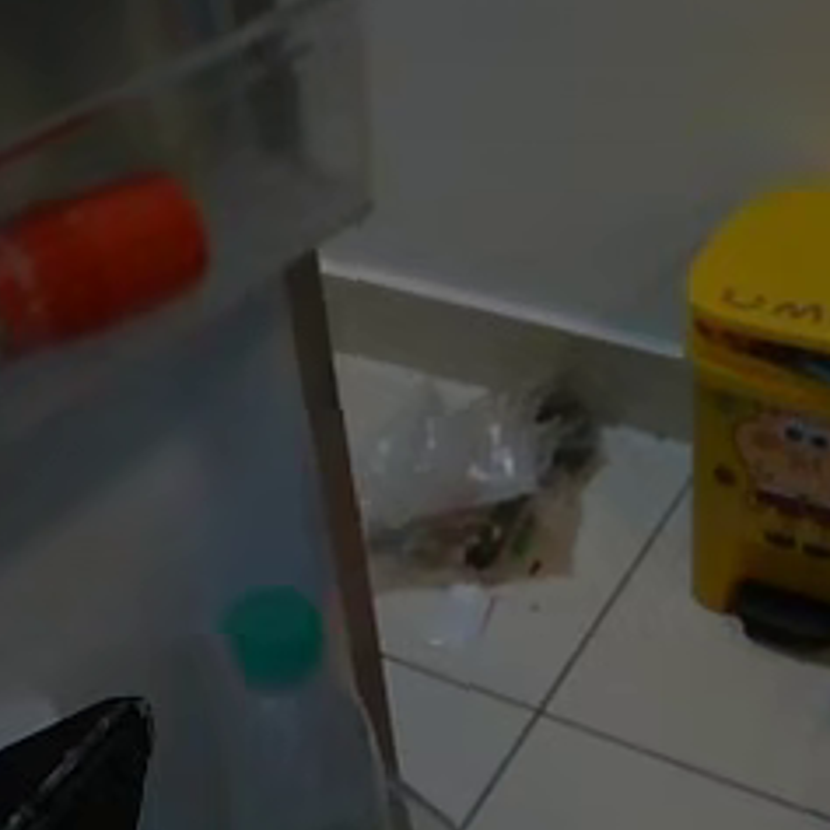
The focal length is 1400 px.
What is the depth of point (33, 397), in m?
0.28
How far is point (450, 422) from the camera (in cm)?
116.6
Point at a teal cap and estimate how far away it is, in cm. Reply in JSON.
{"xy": [271, 628], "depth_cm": 42.4}
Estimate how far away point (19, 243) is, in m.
0.27
